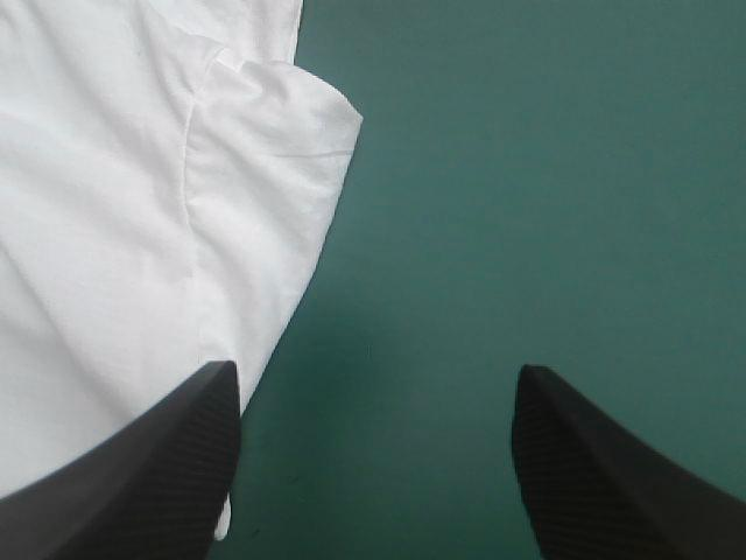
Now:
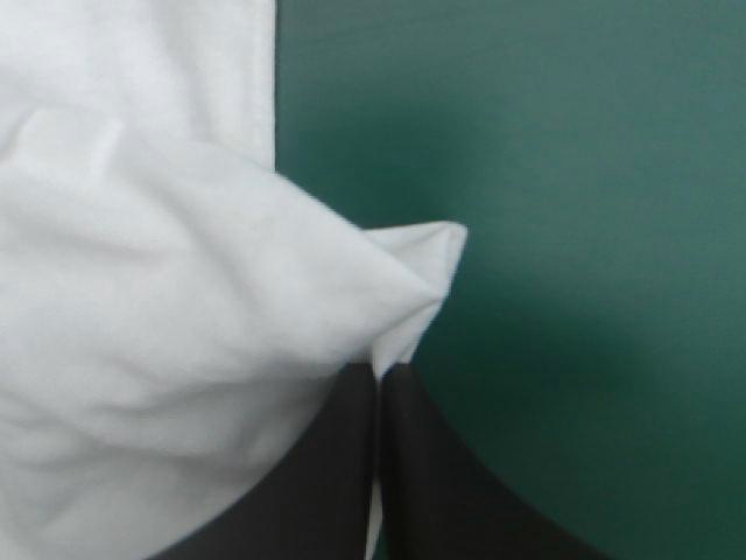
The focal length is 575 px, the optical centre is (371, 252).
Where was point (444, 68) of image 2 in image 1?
[359, 83]
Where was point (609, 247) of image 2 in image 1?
[407, 141]
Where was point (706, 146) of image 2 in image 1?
[435, 113]
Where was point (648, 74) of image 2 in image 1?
[417, 90]
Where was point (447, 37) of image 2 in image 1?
[360, 75]
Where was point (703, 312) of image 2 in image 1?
[437, 165]
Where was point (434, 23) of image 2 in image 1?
[356, 71]
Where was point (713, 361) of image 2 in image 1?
[442, 183]
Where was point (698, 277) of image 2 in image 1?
[435, 153]
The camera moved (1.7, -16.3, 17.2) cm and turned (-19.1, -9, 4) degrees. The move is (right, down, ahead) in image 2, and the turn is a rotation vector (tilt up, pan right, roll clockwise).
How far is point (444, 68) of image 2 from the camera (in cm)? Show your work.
In image 1: (359, 83)
Lens distortion: small
With the camera's turn undone = (359, 83) rotated by (19.1, 9, -4) degrees = (435, -163)
Disparity in y = -163 − 68 = -231 px
Pixels from centre = -163 − 252 = -415 px
Depth = (focal length × move down − pixels from centre × move ahead) / disparity = (575 × (-16.3) − (-415) × 17.2) / (-231) = (-9372.5 − (-7138)) / (-231) = -2234.5 / (-231) = 9.7 cm
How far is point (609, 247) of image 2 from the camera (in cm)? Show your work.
In image 1: (407, 141)
Lens distortion: small
With the camera's turn undone = (407, 141) rotated by (19.1, 9, -4) degrees = (495, -92)
Disparity in y = -92 − 247 = -339 px
Pixels from centre = -92 − 252 = -344 px
Depth = (focal length × move down − pixels from centre × move ahead) / disparity = (575 × (-16.3) − (-344) × 17.2) / (-339) = (-9372.5 − (-5916.8)) / (-339) = -3455.7 / (-339) = 10.2 cm
